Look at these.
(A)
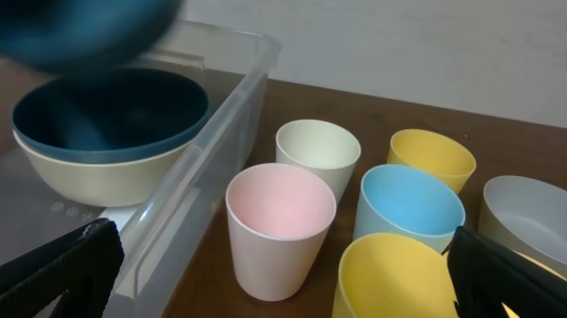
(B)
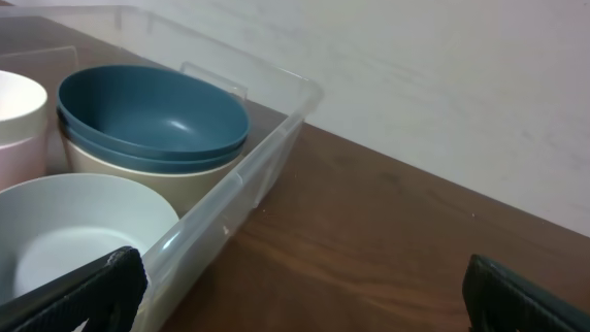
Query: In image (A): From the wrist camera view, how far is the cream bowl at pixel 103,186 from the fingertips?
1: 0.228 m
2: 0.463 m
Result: 1
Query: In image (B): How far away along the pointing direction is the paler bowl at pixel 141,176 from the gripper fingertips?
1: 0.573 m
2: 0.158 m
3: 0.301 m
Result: 2
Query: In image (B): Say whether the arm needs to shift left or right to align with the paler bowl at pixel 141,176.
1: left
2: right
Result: 1
